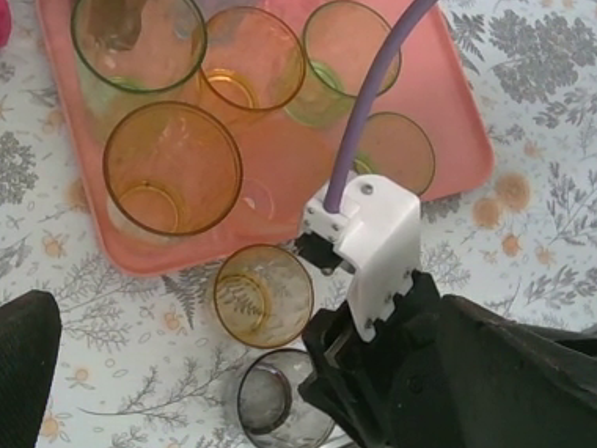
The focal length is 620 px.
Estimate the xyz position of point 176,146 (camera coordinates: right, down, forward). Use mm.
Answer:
(-84, -53, 419)

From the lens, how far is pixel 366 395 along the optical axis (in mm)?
329

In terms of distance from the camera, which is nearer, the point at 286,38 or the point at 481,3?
the point at 286,38

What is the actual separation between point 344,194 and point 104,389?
26.0 centimetres

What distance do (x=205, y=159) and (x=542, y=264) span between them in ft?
1.22

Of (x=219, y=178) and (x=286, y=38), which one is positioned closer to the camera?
(x=219, y=178)

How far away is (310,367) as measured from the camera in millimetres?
454

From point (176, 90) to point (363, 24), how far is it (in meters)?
0.20

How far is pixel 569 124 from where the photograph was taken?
0.67m

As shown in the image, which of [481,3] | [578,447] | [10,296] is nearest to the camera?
[578,447]

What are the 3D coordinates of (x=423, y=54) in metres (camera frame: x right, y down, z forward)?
(0.122, -0.167, 0.619)

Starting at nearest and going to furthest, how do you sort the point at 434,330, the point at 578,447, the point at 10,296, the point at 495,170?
the point at 578,447 → the point at 434,330 → the point at 10,296 → the point at 495,170

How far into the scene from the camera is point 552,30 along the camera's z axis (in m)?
0.69

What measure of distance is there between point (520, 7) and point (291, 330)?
1.523 feet

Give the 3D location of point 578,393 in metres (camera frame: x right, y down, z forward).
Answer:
(0.039, 0.024, 0.090)

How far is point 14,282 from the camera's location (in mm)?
441

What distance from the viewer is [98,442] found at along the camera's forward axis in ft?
1.44

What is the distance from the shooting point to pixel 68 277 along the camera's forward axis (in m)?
0.46

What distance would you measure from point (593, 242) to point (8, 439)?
641 mm

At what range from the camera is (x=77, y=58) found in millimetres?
357

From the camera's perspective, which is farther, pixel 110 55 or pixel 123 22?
pixel 110 55

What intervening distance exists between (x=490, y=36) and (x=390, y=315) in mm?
439

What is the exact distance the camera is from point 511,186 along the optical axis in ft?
2.06
